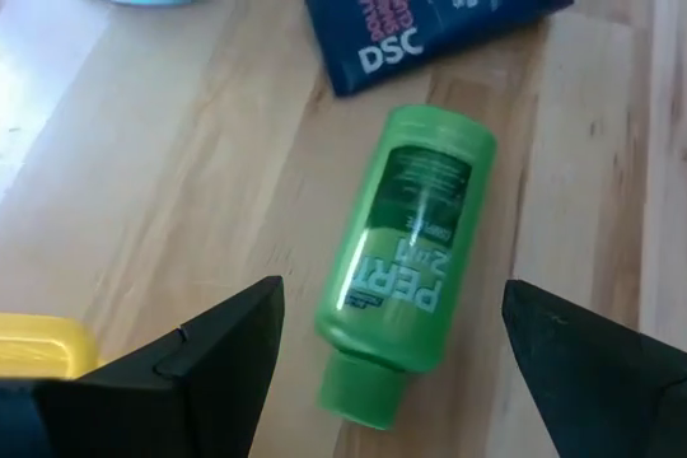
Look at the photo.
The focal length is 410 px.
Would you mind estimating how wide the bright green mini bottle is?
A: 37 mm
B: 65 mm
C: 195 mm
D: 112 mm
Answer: A
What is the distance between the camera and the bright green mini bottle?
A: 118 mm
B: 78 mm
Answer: A
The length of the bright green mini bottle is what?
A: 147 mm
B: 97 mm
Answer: B
